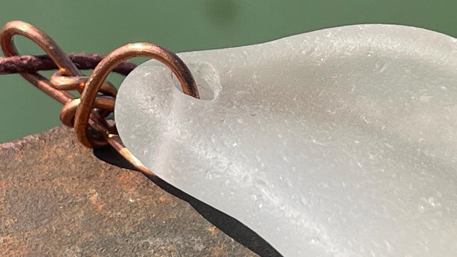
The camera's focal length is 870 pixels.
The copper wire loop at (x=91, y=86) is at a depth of 6.6 cm.
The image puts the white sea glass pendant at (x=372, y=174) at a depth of 6.0 cm.
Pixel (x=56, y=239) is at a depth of 6.7 cm.
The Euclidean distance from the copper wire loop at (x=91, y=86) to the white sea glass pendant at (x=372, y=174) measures 2.3 cm.
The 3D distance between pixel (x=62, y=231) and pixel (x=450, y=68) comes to 3.2 cm.
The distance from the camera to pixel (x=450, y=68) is 6.3 cm.
